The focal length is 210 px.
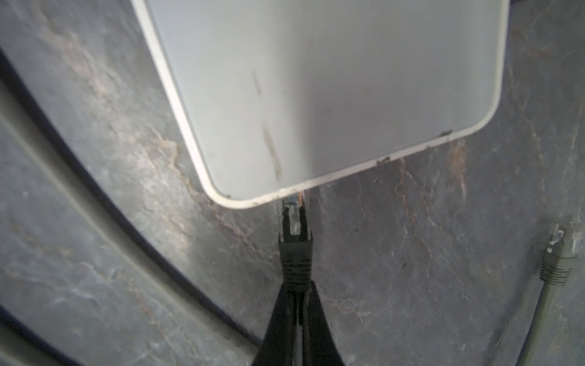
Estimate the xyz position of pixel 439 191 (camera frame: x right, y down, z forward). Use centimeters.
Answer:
(7.5, 0.8, 10.7)

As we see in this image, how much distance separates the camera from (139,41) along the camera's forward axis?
0.06 m

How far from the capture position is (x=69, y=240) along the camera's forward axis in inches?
2.85

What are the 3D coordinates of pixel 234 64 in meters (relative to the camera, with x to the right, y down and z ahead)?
(-0.021, -0.035, 0.069)

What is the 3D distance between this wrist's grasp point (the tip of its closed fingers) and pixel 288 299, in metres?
0.02

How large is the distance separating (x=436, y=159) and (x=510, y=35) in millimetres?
60

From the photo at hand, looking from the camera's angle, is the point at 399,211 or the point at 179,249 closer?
the point at 179,249

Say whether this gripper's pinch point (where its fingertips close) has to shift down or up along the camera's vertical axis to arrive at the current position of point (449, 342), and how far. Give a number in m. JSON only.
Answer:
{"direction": "down", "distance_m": 0.062}

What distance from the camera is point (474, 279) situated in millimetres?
134

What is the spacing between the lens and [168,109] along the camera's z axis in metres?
0.07

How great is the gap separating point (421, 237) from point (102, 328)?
0.15m

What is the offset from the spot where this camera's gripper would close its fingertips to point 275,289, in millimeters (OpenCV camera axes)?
(-9, 1, 4)

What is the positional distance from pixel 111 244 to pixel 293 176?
7.2 centimetres

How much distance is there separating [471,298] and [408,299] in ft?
0.18

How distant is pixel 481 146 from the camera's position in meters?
0.10

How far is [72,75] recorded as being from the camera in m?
0.06

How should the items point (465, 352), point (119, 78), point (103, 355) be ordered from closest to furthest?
point (119, 78) < point (103, 355) < point (465, 352)

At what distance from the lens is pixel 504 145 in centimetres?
10.9

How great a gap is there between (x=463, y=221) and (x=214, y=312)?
139mm

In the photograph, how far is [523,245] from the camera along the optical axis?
13.7 cm

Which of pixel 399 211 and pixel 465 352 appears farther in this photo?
pixel 465 352

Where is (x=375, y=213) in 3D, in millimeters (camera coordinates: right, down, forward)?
(39, 17, 101)

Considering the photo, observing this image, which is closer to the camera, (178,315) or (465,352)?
(178,315)

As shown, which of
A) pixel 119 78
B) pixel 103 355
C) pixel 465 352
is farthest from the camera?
pixel 465 352

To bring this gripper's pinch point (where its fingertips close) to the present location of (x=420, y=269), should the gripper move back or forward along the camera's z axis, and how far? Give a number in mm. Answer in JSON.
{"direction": "forward", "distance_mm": 25}

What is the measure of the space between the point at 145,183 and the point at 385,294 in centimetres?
12.9

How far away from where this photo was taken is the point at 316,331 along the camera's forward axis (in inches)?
2.55
